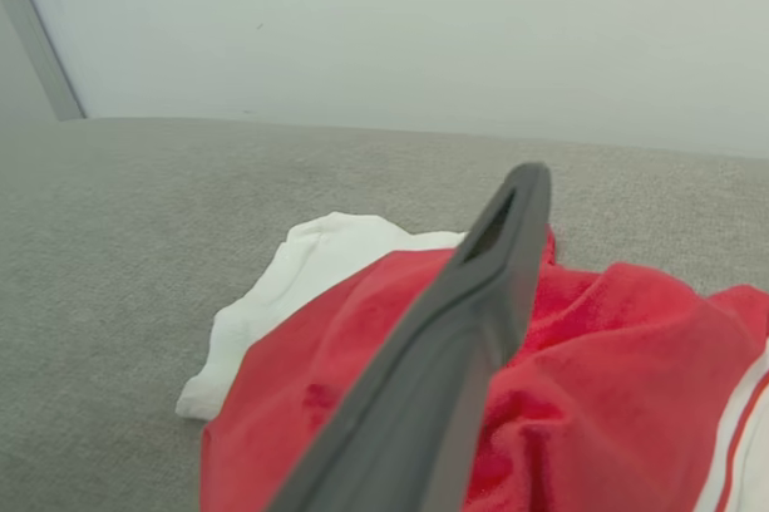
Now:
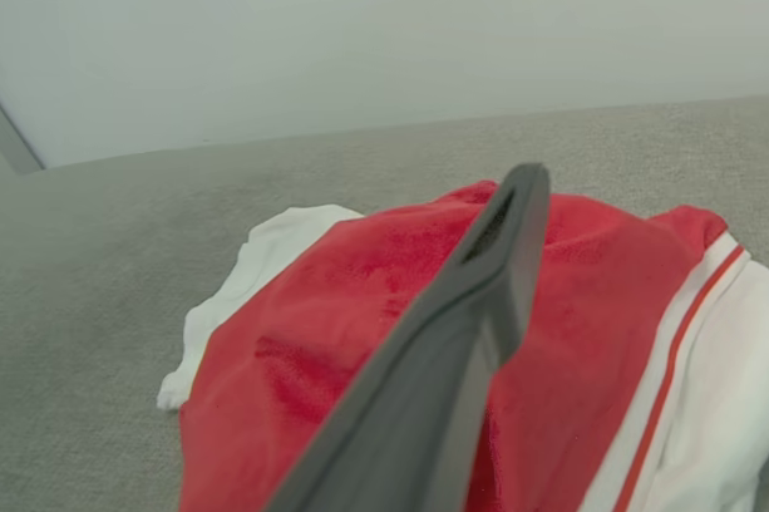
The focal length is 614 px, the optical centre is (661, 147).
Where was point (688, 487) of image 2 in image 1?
out of view
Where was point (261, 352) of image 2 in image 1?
[310, 400]
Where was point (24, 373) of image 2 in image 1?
[41, 345]
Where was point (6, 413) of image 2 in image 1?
[17, 387]
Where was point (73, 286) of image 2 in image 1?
[102, 256]
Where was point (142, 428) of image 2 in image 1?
[156, 432]
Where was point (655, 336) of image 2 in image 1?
[715, 440]
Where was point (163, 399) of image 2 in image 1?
[183, 405]
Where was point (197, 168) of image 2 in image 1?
[240, 148]
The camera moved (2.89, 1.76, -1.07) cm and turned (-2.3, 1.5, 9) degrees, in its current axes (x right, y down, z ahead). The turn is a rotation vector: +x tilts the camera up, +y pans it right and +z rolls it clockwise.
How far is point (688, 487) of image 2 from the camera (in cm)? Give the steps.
In image 1: out of view, so can't triangulate
Estimated depth ~ 17.3 cm
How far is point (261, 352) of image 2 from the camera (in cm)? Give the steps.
In image 1: (310, 400)
Lens distortion: small
Without the rotation = (310, 400) rotated by (2.3, -1.5, -9) degrees = (337, 428)
Shift in x = 337 - 261 = 76 px
Pixels from centre = 337 - 661 = -324 px
Depth = (focal length * move right - pixels from centre * move ahead) / shift = (614 * 2.89 - (-324) * (-1.07)) / 76 = (1774.46 - 346.68) / 76 = 1427.78 / 76 = 18.8 cm
